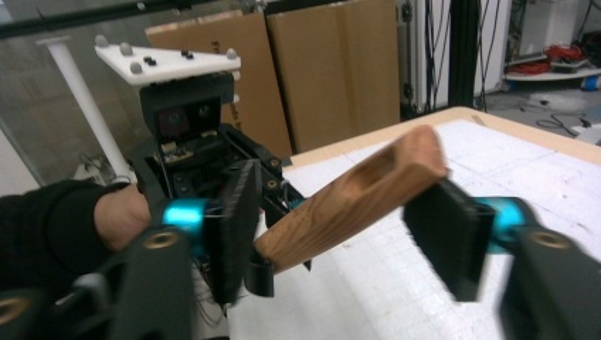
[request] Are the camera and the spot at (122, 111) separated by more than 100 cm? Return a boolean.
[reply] true
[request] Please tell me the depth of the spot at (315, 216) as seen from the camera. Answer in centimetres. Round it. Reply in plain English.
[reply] 11 cm from the camera.
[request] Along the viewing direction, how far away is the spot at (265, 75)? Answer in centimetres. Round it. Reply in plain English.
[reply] About 182 cm.
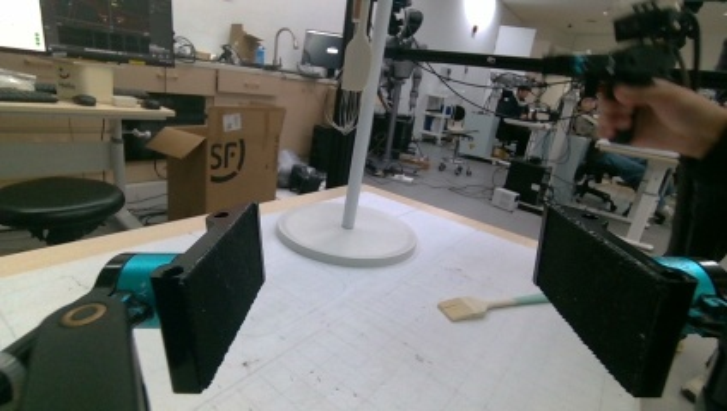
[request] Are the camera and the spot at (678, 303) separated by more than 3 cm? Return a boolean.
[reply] true
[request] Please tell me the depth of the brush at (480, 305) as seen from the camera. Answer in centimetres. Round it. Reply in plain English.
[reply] 41 cm from the camera.
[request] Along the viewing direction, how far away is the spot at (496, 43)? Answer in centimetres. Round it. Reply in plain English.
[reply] About 491 cm.
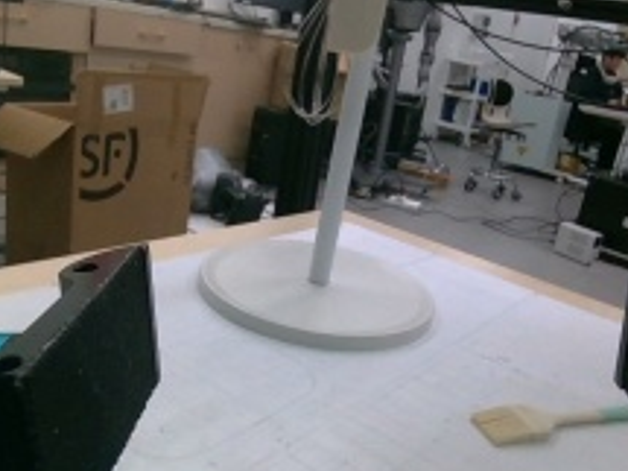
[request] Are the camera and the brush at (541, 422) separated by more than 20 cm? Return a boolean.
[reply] true
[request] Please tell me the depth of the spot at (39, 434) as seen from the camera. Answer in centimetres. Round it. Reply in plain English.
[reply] 6 cm from the camera.
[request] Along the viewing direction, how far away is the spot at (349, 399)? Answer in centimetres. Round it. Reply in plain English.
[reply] About 41 cm.
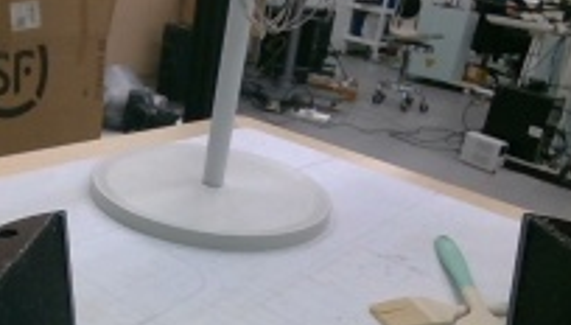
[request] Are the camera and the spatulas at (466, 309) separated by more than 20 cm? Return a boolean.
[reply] true
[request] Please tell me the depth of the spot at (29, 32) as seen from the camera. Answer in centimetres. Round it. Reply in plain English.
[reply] 174 cm from the camera.
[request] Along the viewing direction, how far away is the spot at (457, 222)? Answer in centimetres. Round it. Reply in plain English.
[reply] About 58 cm.
